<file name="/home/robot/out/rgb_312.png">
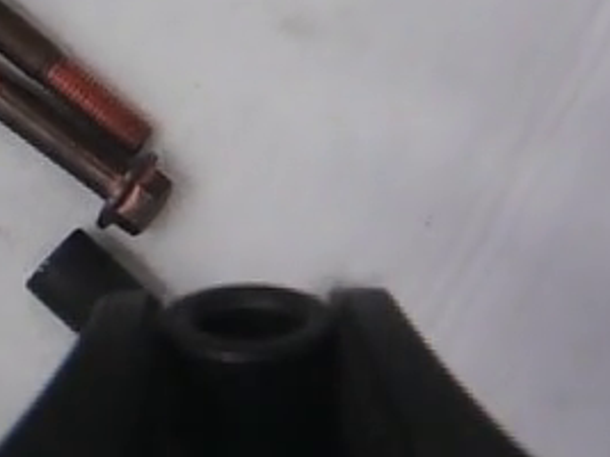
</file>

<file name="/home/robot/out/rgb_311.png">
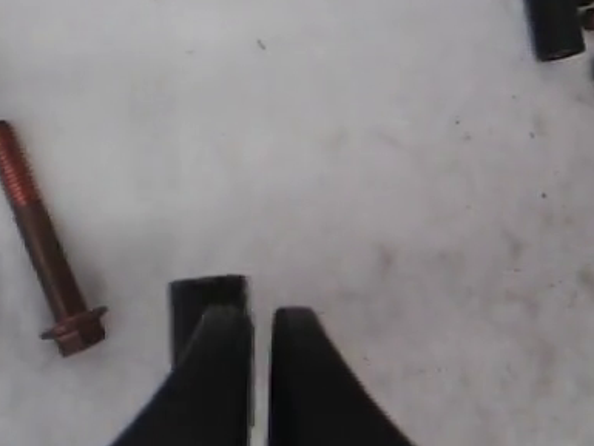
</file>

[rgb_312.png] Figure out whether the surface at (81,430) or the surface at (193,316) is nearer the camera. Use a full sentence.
Of the surface at (193,316) and the surface at (81,430), the shallower in depth is the surface at (81,430).

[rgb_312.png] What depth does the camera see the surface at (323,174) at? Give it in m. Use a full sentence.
The distance from the camera to the surface at (323,174) is 0.264 m.

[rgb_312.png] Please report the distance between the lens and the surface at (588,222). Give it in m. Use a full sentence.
The surface at (588,222) sits 0.268 m from the camera.

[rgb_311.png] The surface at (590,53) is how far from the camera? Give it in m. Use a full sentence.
The surface at (590,53) appears at a camera distance of 0.330 m.

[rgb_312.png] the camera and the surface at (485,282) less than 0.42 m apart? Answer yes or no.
Yes

